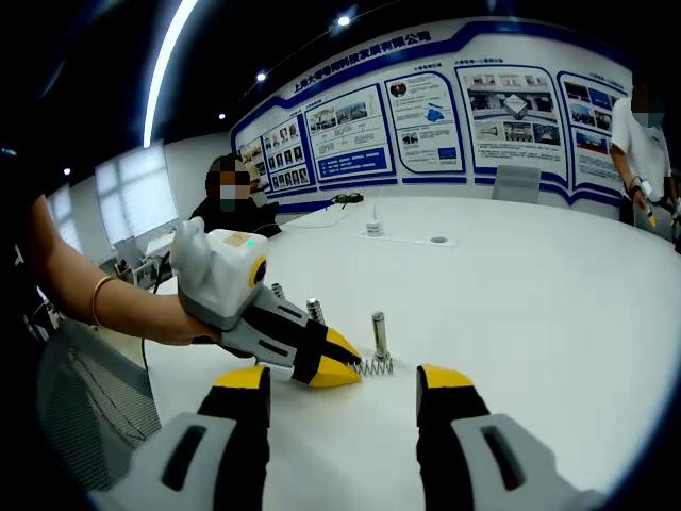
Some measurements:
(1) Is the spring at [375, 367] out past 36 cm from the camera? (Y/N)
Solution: N
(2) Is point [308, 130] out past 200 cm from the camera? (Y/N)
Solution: Y
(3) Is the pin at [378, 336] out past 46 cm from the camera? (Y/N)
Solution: N
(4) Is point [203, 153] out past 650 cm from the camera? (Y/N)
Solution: N
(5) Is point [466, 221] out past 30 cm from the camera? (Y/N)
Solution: Y
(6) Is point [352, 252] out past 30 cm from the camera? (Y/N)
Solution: Y
